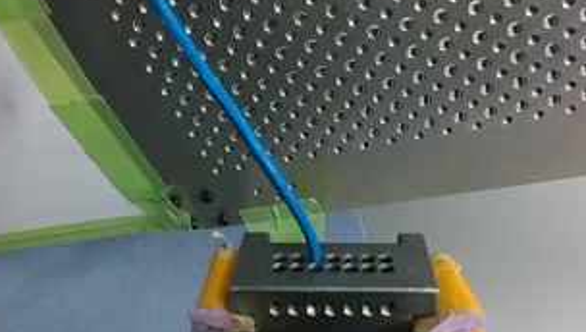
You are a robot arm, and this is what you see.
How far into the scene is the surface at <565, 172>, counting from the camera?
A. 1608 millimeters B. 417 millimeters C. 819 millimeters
B

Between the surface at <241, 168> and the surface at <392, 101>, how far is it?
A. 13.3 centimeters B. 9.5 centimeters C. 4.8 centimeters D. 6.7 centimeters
A

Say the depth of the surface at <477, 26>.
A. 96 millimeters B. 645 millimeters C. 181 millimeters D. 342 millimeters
D

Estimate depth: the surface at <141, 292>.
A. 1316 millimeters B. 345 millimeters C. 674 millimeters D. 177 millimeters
C

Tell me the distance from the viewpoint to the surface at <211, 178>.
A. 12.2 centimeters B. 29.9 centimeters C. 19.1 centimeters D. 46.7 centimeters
D

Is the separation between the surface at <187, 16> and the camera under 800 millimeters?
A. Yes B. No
A

